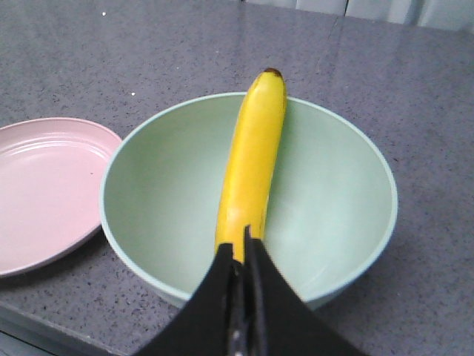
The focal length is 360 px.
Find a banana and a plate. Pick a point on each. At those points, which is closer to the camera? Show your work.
Banana: pixel (257, 133), depth ≈ 28.7 cm
Plate: pixel (55, 159), depth ≈ 39.7 cm
Depths: 28.7 < 39.7
Closer to the camera: banana
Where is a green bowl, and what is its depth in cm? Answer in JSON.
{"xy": [333, 203], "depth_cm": 30.6}
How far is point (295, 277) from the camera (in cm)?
28.3
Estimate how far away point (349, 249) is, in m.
0.26
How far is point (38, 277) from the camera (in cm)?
30.7
